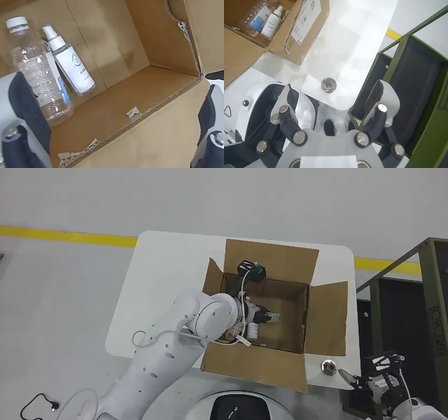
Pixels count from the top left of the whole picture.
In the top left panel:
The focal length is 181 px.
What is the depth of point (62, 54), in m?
0.311
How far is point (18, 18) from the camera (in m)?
0.271
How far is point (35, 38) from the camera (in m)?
0.296
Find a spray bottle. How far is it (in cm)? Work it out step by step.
Position in the image: (71, 66)
Endpoints: (46, 25), (87, 91)
Size in the image = √((87 - 46)² + (91 - 25)²) = 78 px
Actual size ≈ 13.8 cm
Distance = focal length · actual size / size in the image = 181 · 13.8 / 78 = 32.0 cm
